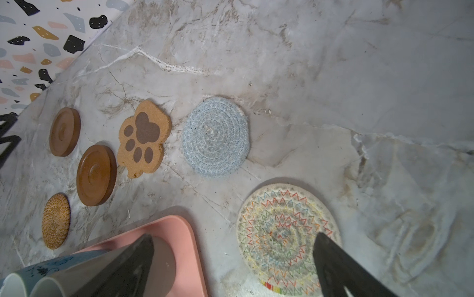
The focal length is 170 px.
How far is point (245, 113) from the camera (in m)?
0.22
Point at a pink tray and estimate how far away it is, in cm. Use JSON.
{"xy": [171, 228], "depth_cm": 23.6}
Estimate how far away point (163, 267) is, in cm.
21.3
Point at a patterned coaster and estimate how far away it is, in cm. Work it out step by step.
Position in the image: (216, 144)
Endpoints: (215, 97), (215, 177)
Size in pixels = 177 − 97 = 80 px
True size ≈ 10.4 cm
Distance = focal length × true size ÷ size in pixels = 170 × 10.4 ÷ 80 = 22.1 cm
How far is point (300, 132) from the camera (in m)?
0.19
